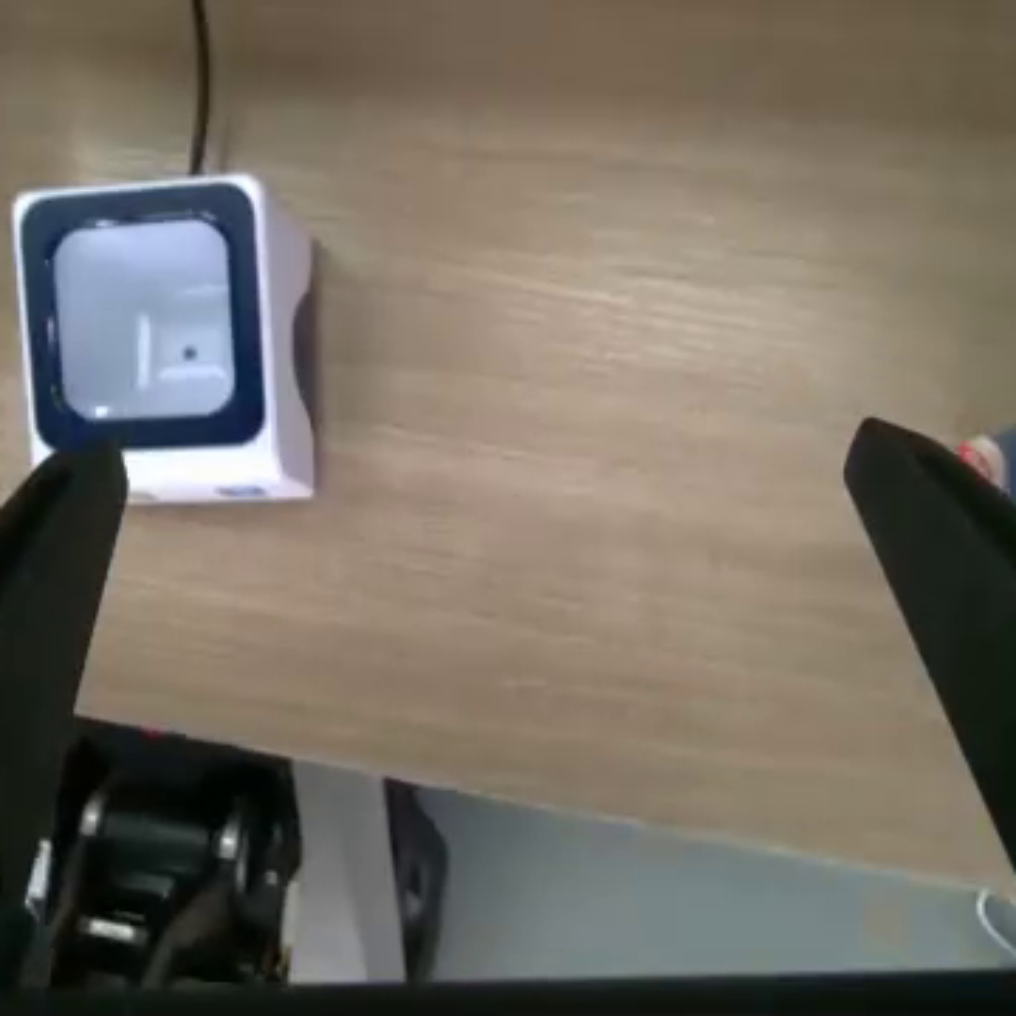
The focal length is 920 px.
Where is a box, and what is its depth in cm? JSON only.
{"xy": [165, 266], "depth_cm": 30.7}
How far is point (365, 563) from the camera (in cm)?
34.2
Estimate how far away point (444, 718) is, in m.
0.333
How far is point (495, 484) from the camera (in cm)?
33.9
